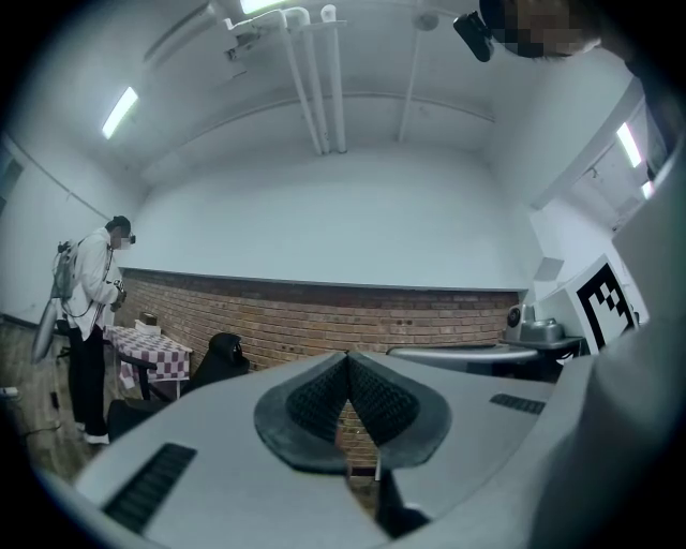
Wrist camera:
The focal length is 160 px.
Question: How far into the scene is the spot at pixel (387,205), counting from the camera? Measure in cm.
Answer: The camera is 117.9cm from the spot at pixel (387,205).

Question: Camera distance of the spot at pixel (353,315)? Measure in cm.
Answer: Estimated at 107.1cm.

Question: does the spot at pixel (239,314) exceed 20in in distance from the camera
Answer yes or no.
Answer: yes

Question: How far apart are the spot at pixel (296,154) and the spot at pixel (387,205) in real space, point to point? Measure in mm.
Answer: Straight line: 1160mm.

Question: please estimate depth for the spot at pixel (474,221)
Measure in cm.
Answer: It's about 108.5cm away.

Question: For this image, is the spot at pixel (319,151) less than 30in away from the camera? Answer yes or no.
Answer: no

